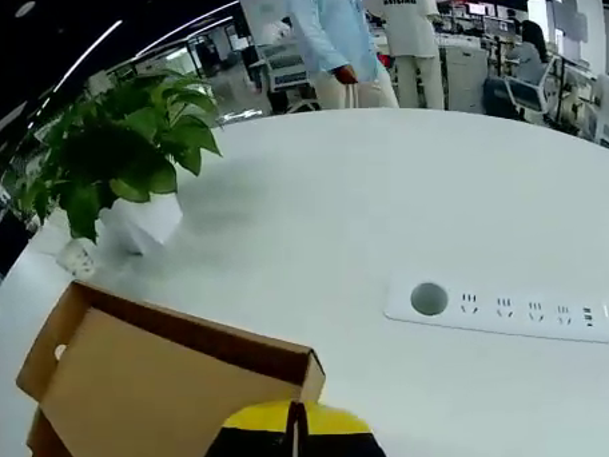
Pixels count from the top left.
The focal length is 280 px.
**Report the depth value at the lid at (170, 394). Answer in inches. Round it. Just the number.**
6

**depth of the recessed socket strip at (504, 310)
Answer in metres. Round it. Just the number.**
0.24

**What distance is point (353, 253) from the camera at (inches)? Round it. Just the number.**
14

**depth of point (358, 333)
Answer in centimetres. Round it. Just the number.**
26

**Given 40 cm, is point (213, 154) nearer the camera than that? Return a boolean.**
false

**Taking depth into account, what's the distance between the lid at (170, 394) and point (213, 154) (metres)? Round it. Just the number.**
0.68

